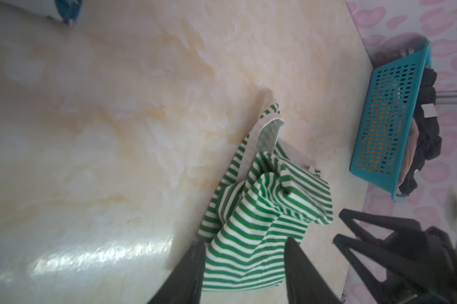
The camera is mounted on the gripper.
the striped cloth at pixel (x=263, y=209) L-R distance from jaws - right: 2 cm
depth of the striped cloth - 17 cm
